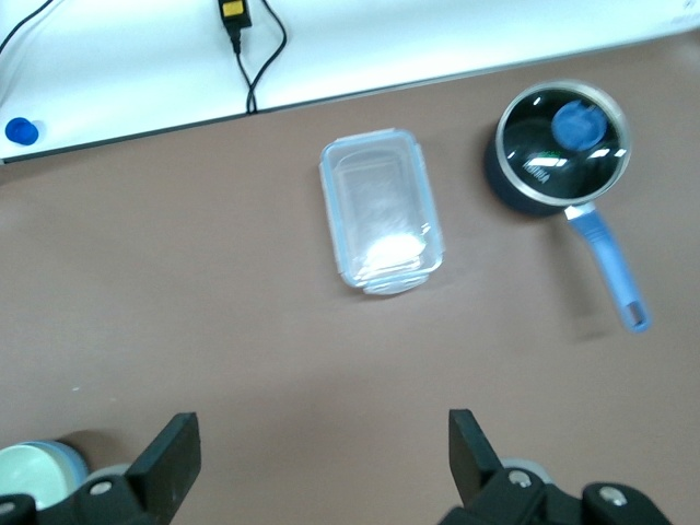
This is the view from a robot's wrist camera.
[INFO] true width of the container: 14.8 centimetres
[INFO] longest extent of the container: 22.9 centimetres
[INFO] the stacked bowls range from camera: 54.7 centimetres
